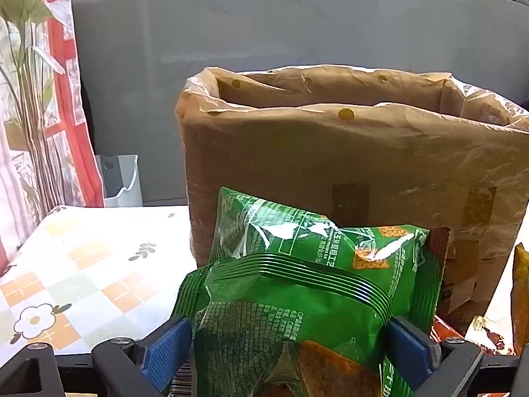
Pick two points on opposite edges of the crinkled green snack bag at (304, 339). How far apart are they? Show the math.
Real size ≈ 6.7 cm
Edges: (193, 328), (381, 347)
Apparent size = √((381 − 193)² + (347 − 328)²) = 189 px
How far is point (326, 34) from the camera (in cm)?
136.0
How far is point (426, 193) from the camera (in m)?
0.278
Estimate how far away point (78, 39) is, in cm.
116.0
